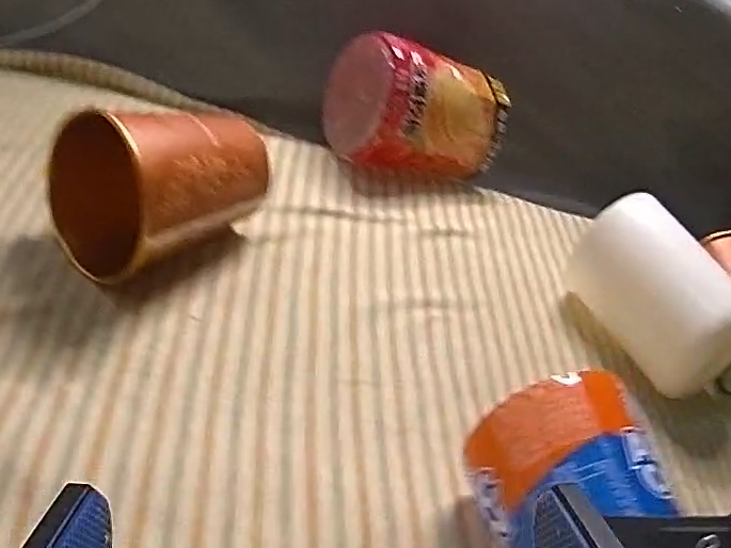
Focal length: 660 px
**If the red snack canister at (402,106) tows the copper-orange cup at (213,177) behind it, which way is the pair heading in the image, right or left?**
Right.

**If you cut the photo vertically between the red snack canister at (402,106) and the copper-orange cup at (213,177), would the copper-orange cup at (213,177) be on the right-hand piece?**
No.

